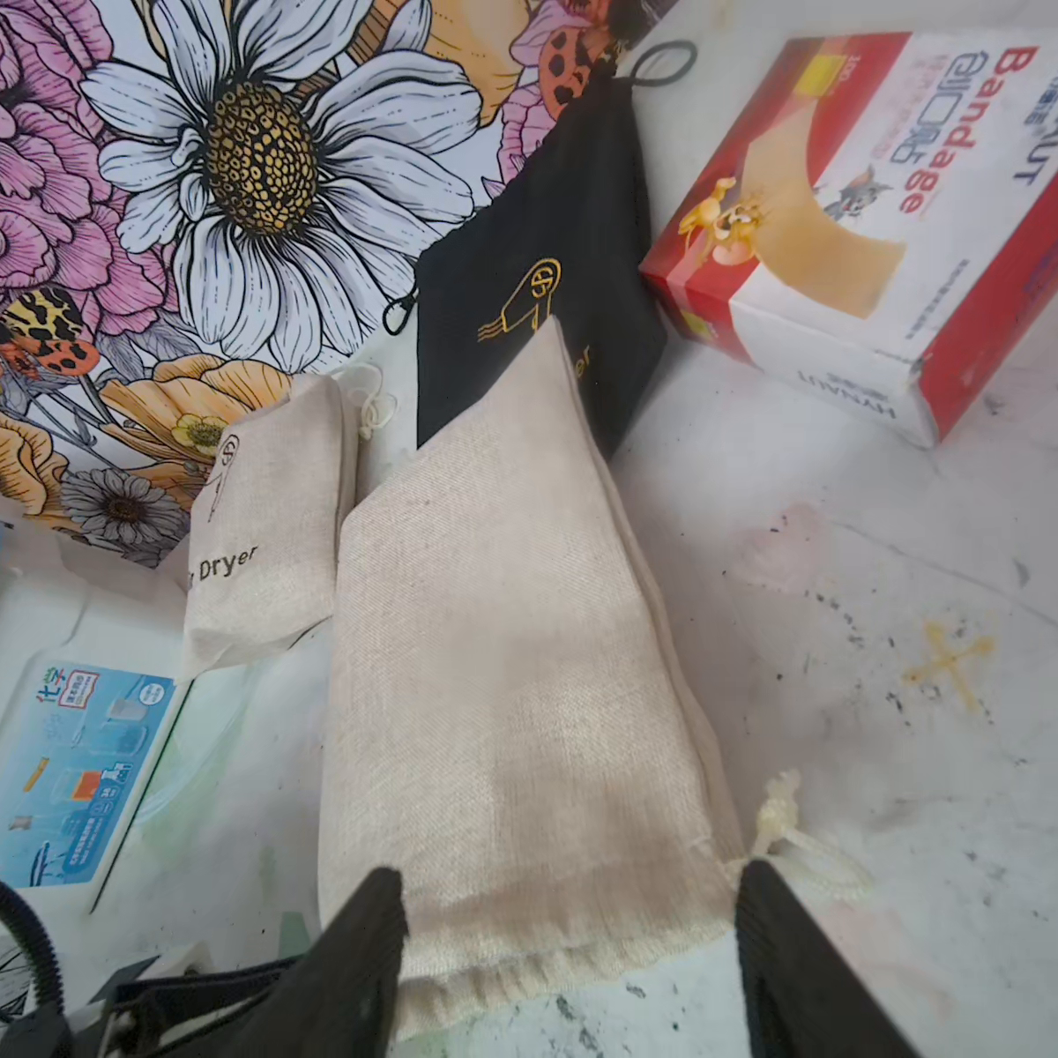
The beige pouch at x=522, y=751 — real length? Round it.
0.21 m.
Camera-to-beige pouch at x=522, y=751 range? Round it.
0.20 m.
